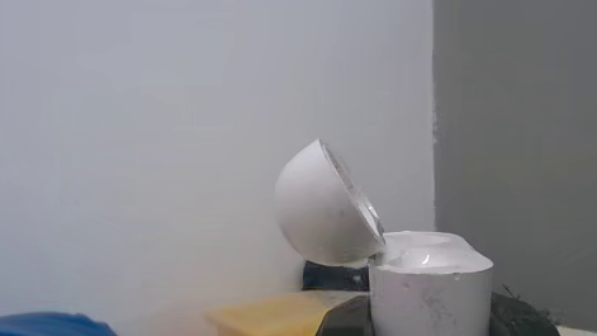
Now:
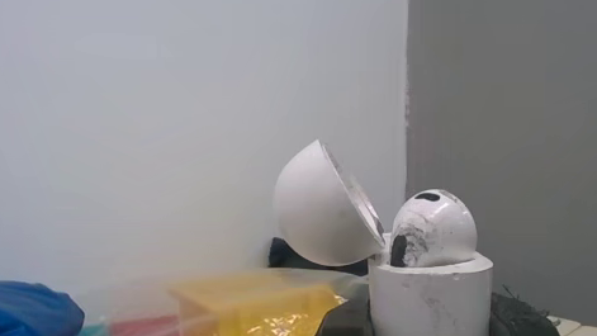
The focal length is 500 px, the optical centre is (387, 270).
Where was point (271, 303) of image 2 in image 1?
[312, 327]
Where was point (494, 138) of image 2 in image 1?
[525, 151]
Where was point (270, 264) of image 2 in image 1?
[304, 287]
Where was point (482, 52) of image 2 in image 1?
[509, 66]
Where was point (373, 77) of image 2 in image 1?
[399, 96]
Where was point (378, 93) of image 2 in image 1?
[404, 111]
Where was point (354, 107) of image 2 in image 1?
[381, 126]
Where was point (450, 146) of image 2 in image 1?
[479, 161]
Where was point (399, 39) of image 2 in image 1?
[424, 57]
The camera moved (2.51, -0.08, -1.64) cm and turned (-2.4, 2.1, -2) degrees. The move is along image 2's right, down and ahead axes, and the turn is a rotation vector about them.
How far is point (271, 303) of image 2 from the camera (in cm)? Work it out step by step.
Same point in image 1: (312, 327)
Lens distortion: small
Corrected for the turn = (312, 327) rotated by (2.4, -2.1, 2) degrees = (292, 303)
Shift in x = 292 - 271 = 21 px
Pixels from centre = 292 - 387 = -95 px
Depth = (focal length × move right - pixels from centre × move ahead) / shift = (500 × 2.51 - (-95) × (-1.64)) / 21 = (1255 - 155.8) / 21 = 1099.2 / 21 = 52.3 cm
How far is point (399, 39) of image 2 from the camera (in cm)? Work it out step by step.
Same point in image 1: (424, 57)
Lens distortion: small
Corrected for the turn = (424, 57) rotated by (2.4, -2.1, 2) degrees = (414, 33)
Shift in x = 414 - 399 = 15 px
Pixels from centre = 414 - 387 = 27 px
Depth = (focal length × move right - pixels from centre × move ahead) / shift = (500 × 2.51 - 27 × (-1.64)) / 15 = (1255 - (-44.28)) / 15 = 1299.28 / 15 = 86.6 cm
